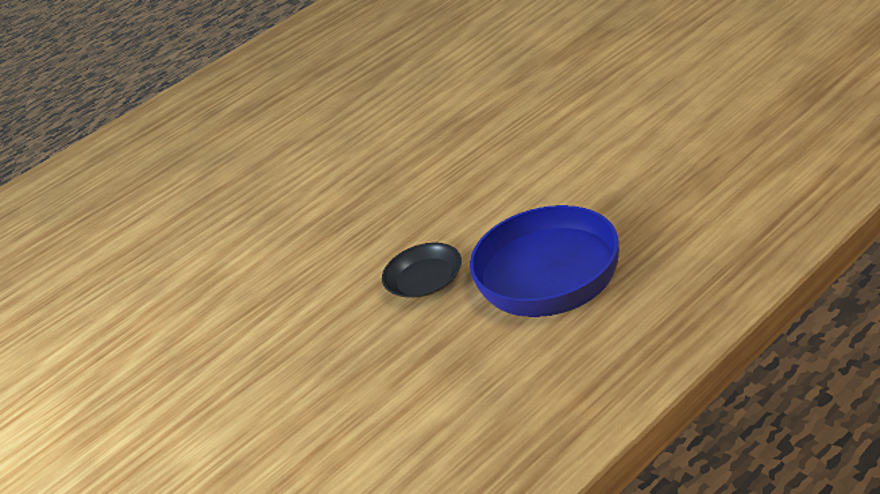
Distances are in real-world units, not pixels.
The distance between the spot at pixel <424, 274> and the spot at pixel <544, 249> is 9.5 cm.
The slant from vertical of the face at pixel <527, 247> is 90°.
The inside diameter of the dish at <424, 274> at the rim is 6.1 cm.
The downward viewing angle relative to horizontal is 35°.
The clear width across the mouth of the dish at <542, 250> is 10.5 cm.
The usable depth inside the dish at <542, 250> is 1.7 cm.
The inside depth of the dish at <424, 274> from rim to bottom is 0.8 cm.
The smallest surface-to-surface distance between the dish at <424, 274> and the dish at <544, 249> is 1.1 cm.
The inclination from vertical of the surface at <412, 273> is 89°.
